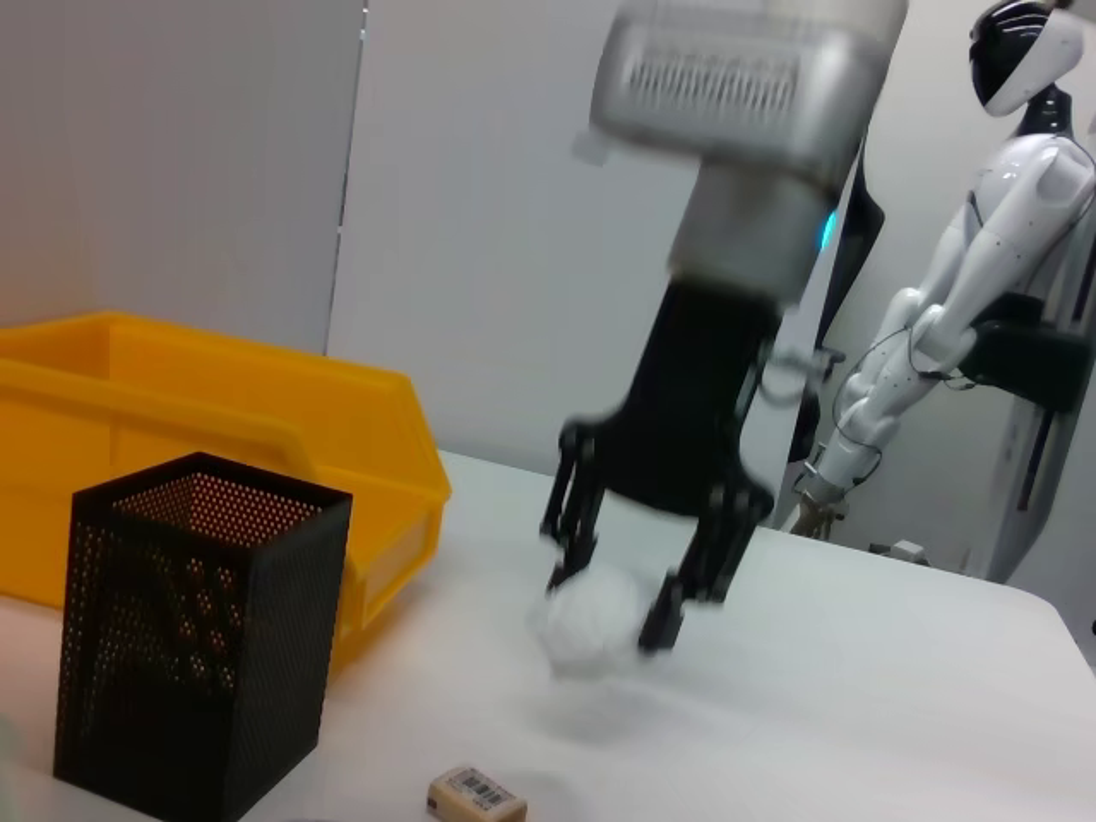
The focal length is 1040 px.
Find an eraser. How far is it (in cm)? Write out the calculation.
Pixel: (463, 795)
Edges: (428, 793), (511, 793)
Size in the image = 511 - 428 = 83 px
Physical size ≈ 3.1 cm
Distance from the camera = focal length · physical size / size in the image = 1040 · 3.1 / 83 = 38.8 cm
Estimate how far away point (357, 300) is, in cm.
89.0
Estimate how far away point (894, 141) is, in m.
2.53
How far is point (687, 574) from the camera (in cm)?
42.3
